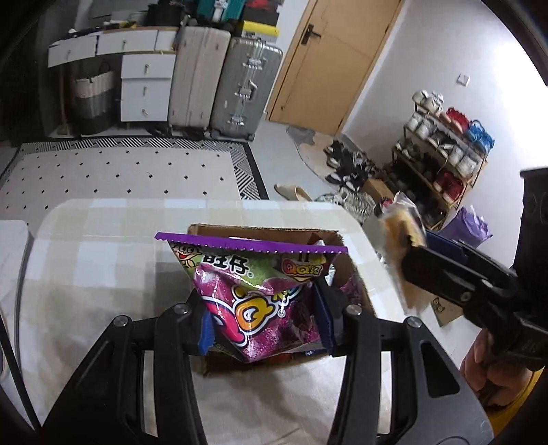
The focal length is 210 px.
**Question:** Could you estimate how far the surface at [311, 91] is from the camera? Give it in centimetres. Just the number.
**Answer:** 233.9

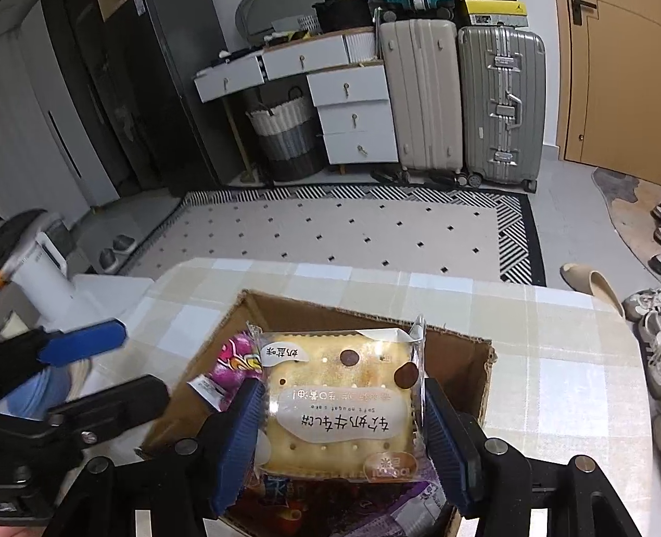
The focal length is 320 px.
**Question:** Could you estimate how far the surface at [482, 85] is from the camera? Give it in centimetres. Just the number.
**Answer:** 115.2

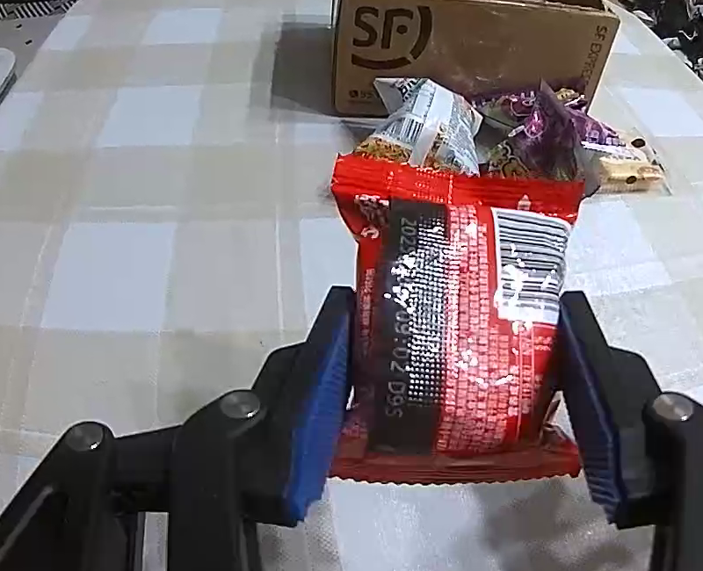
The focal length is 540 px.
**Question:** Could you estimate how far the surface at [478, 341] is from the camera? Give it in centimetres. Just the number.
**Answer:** 10.7

